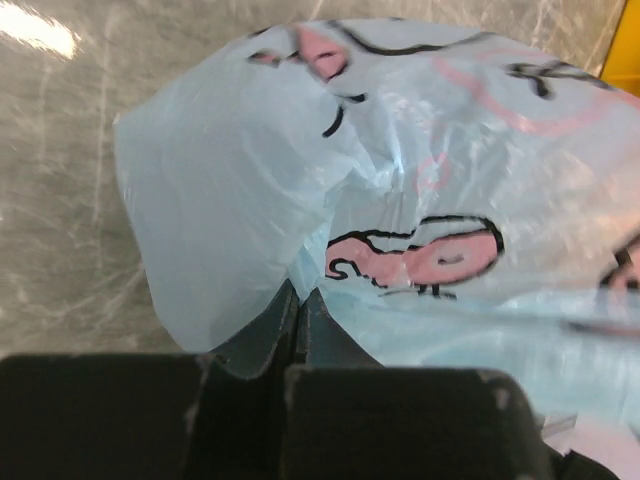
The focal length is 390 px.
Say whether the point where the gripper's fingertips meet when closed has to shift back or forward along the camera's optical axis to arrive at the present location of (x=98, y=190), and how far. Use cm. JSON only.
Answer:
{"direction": "forward", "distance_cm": 3.8}

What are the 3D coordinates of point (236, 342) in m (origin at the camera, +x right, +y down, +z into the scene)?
(-0.018, 0.022, 0.088)

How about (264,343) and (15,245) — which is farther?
(15,245)

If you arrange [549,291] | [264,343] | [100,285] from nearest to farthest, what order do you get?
[264,343] < [549,291] < [100,285]

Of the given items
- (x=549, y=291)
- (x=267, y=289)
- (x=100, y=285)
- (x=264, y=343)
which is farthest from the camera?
(x=100, y=285)

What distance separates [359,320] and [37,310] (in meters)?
0.155

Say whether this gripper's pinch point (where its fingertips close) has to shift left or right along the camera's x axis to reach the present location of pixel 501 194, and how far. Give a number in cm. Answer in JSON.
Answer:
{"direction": "right", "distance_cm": 8.3}

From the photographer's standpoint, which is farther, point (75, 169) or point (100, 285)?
point (100, 285)

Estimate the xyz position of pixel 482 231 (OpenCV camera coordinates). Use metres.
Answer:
(0.070, -0.005, 0.166)

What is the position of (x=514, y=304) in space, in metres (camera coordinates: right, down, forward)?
(0.086, 0.027, 0.172)

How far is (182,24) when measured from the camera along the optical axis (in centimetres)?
18.8

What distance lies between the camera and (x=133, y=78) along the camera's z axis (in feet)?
0.600

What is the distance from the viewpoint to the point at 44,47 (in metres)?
0.162

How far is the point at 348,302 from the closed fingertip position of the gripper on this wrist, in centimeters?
2.1

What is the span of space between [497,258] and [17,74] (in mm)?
215

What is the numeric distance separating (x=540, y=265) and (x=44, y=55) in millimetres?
231

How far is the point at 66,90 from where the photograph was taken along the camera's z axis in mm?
170

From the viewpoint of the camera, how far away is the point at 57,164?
176 millimetres

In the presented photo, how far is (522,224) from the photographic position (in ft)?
0.548

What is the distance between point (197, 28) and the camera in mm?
192

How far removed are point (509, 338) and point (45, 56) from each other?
0.231 m

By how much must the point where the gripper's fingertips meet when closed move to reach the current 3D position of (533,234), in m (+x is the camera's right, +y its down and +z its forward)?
(0.099, -0.021, 0.019)

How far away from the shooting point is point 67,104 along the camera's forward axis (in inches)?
6.76

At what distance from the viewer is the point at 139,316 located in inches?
8.54

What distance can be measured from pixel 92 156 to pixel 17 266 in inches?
2.40

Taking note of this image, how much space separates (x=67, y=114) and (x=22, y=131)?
1.9 cm

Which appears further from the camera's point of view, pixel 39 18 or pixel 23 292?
pixel 23 292
